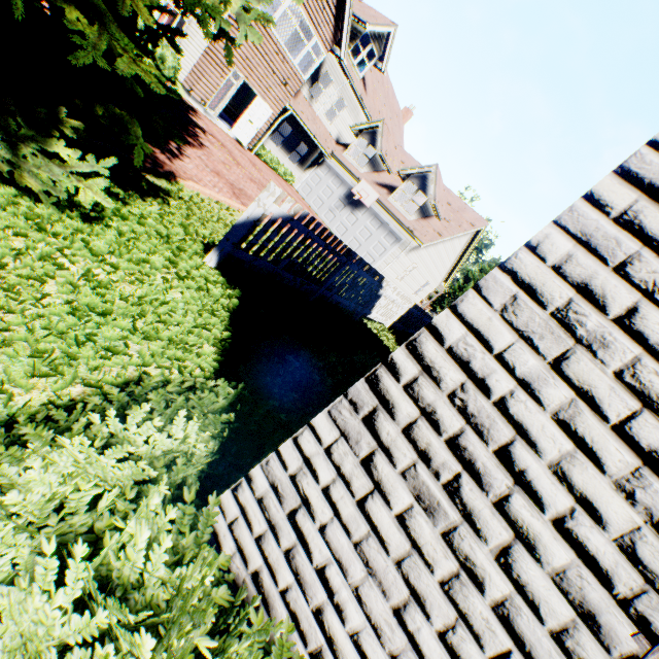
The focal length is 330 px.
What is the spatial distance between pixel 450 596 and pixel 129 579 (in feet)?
4.11

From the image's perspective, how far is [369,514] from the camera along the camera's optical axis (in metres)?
1.38

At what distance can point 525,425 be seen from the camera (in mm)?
1167

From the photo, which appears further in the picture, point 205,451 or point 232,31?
point 232,31

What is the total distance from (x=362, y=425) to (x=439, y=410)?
331mm

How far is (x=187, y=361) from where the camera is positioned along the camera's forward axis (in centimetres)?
306

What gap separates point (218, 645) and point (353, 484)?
0.82m

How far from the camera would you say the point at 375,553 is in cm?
135

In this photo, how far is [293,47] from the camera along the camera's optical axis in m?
19.3

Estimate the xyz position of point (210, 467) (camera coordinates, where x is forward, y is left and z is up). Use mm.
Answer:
(2115, 763, -889)

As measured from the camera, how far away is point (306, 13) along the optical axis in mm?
15094

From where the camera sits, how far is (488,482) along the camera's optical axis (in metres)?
1.20

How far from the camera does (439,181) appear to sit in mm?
19609

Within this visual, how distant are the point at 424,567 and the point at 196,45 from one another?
65.8 ft

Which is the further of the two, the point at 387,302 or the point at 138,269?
the point at 387,302

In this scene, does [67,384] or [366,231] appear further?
[366,231]

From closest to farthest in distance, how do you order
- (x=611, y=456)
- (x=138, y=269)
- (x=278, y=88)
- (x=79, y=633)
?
1. (x=611, y=456)
2. (x=79, y=633)
3. (x=138, y=269)
4. (x=278, y=88)

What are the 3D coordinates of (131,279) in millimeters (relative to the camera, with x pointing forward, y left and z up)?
(3299, 1984, 500)

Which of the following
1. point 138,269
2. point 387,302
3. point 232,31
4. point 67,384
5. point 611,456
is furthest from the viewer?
point 232,31

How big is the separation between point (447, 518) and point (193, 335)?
9.64 feet

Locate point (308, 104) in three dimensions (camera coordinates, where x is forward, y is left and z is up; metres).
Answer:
(19.67, 1.26, 13.43)

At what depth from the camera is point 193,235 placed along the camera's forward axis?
5039mm

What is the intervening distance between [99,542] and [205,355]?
6.53 feet
